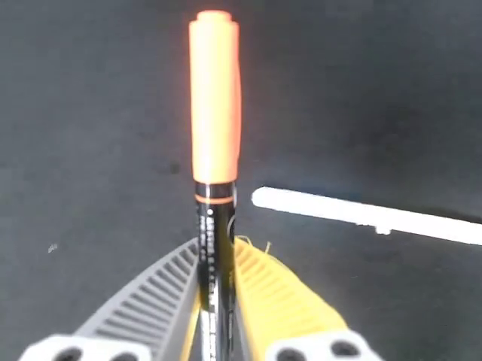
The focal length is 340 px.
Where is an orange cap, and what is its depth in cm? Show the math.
Pixel: (213, 33)
Edges: (191, 97), (239, 96)
Size in pixels = sqrt((239 - 191)^2 + (97 - 96)^2) = 48 px
Real size ≈ 1.4 cm
Depth = focal length * real size / size in pixels = 340 * 1.4 / 48 = 9.9 cm
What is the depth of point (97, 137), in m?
0.226
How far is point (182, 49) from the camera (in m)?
0.202
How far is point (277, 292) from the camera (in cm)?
10.2
